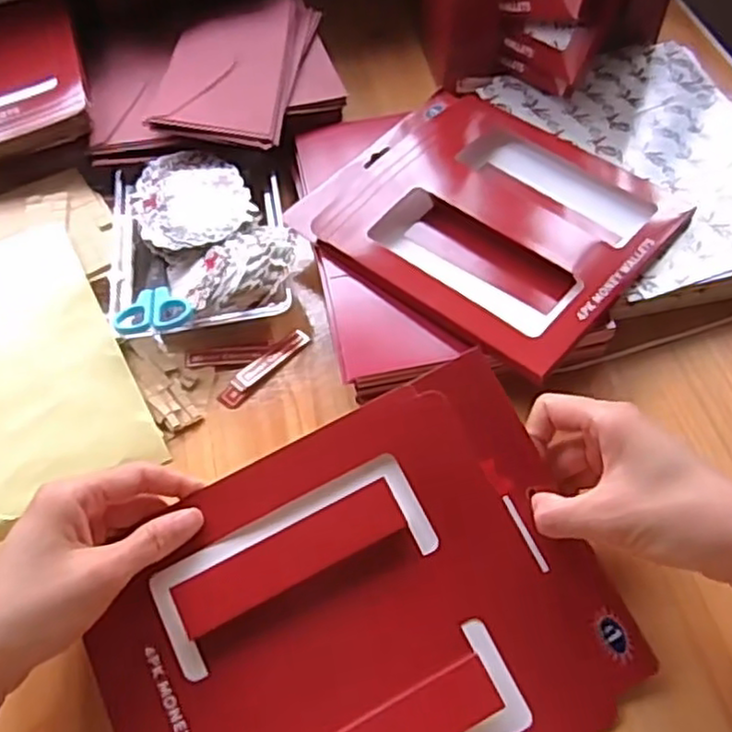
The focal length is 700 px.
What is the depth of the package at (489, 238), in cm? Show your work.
Endpoints: (287, 222), (691, 209)
Real span ≈ 29.5 cm
Apparent span = √((691 - 287)² + (222 - 209)²) = 404 px
Distance from the camera = focal length · real span / apparent span = 700 · 29.5 / 404 = 51.1 cm
